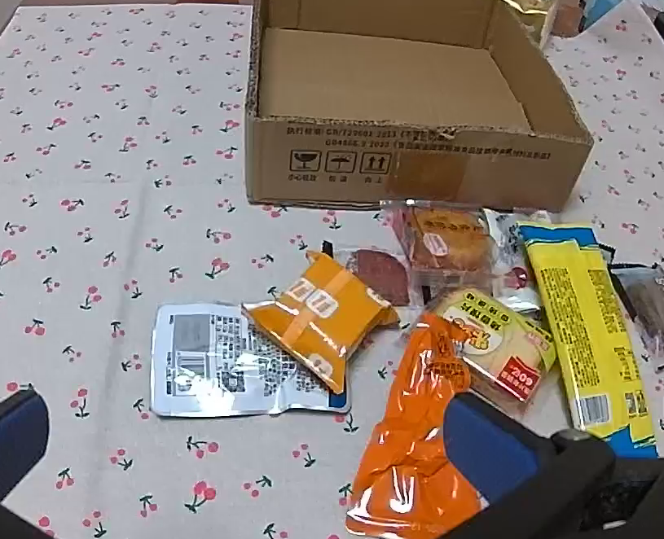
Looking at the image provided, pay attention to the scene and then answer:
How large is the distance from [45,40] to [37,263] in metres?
0.319

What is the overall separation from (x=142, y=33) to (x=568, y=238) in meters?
0.461

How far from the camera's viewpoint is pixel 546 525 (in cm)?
7.2

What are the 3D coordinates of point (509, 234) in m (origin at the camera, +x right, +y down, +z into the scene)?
(0.131, -0.025, 0.435)

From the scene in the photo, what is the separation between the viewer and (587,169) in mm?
521

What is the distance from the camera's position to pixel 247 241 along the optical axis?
0.419 meters

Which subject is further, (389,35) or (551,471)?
(389,35)

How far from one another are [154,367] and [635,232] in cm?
40.2

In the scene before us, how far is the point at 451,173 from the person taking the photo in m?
0.428

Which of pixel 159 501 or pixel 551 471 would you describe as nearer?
pixel 551 471

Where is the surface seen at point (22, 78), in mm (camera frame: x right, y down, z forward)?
(-298, -188, 516)

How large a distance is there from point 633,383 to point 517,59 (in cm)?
33.2

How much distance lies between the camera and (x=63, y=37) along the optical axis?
1.866 ft

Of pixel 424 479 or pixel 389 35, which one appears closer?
pixel 424 479

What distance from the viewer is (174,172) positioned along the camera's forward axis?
1.486ft

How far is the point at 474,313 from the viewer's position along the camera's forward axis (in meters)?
0.379

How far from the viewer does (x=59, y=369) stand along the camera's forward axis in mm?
334
